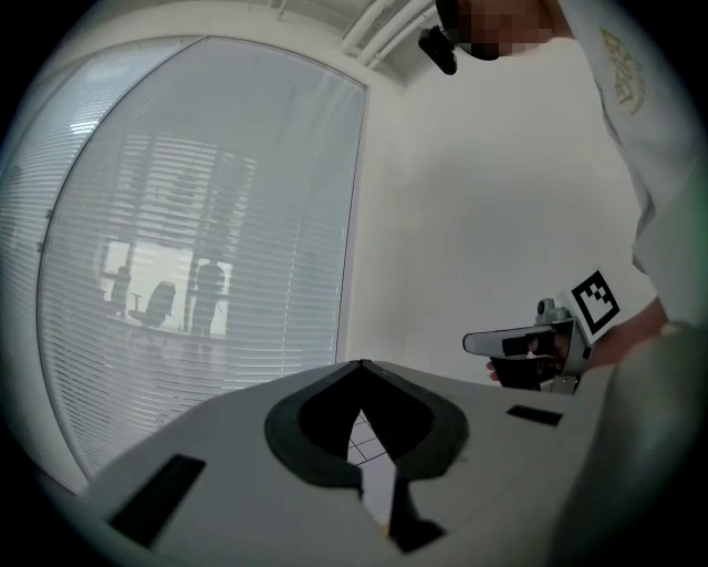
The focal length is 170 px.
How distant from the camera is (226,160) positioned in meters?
0.332

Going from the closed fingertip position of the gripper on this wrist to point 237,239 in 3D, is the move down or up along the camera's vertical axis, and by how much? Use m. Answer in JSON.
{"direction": "up", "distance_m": 0.156}

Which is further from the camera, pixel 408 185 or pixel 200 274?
pixel 408 185

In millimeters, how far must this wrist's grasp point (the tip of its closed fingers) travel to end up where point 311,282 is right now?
378

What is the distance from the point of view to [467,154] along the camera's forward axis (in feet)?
1.593

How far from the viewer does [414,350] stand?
567 mm

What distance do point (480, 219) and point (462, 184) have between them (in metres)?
0.167

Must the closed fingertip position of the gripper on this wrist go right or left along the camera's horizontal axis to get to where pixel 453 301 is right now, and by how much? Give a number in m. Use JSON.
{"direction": "right", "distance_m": 0.301}

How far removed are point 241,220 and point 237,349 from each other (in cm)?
32.4

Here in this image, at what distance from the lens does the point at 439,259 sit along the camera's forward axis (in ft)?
1.798

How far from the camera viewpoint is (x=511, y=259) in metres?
0.364

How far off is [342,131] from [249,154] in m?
0.391

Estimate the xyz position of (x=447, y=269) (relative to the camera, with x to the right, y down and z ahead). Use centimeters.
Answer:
(30.6, -3.8, 52.2)

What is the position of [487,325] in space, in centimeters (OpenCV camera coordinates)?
(36.9, 12.5, 39.4)

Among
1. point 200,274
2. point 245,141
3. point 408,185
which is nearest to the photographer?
point 200,274

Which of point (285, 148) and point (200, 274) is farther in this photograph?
point (285, 148)

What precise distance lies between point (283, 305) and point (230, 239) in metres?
0.215

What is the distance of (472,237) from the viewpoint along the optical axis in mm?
464

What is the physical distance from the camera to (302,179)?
0.455m

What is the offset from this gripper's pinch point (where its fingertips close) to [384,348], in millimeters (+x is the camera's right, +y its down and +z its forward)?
(89, 183, 447)

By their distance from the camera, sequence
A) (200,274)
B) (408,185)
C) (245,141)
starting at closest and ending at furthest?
(200,274) < (245,141) < (408,185)

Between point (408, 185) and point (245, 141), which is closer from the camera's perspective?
point (245, 141)

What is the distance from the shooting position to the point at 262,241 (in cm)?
39.3

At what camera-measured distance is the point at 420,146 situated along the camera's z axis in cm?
65.9

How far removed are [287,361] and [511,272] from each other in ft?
2.174

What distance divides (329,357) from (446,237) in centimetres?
55.5

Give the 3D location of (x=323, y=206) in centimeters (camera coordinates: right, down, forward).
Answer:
(-10.3, -23.2, 48.9)
